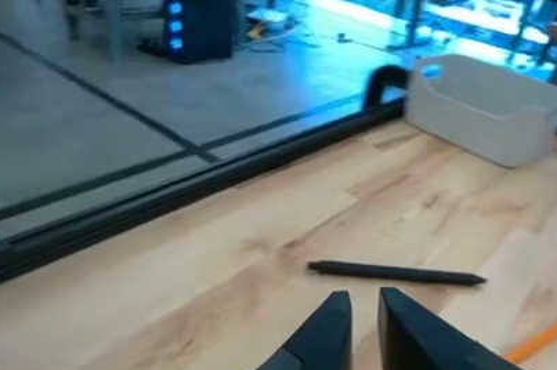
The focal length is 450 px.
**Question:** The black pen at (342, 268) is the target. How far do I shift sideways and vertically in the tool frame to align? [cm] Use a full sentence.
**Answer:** The alignment correction needed for the black pen at (342, 268) in the gripper's frame is 0.5 centimeters right and 9.1 centimeters down.

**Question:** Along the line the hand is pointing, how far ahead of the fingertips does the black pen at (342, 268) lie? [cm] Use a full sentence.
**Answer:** Counting only the direction the gripper points, the black pen at (342, 268) is ahead of the jaw tips by 22.0 centimeters.

